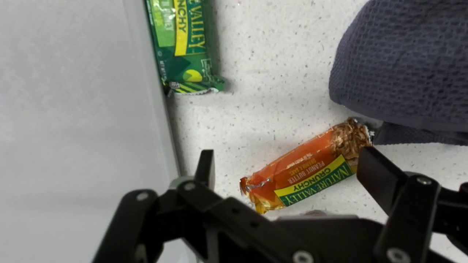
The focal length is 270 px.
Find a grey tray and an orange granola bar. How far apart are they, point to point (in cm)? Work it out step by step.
Grey tray: at (80, 110), depth: about 23.0 cm
Orange granola bar: at (304, 166), depth: about 23.0 cm
Gap in the image plane: about 19.9 cm
Depth gap = 23.0 - 23.0 = 0.0 cm
Total distance = sqrt(gap in the image plane^2 + depth gap^2) = sqrt(19.9^2 + 0.0^2) = 19.9 cm
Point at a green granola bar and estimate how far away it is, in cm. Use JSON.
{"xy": [187, 47], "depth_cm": 18.7}
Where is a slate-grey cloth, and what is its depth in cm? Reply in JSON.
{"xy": [402, 69], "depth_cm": 17.0}
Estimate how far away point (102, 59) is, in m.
0.213
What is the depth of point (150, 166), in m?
0.252
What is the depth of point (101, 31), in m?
0.204
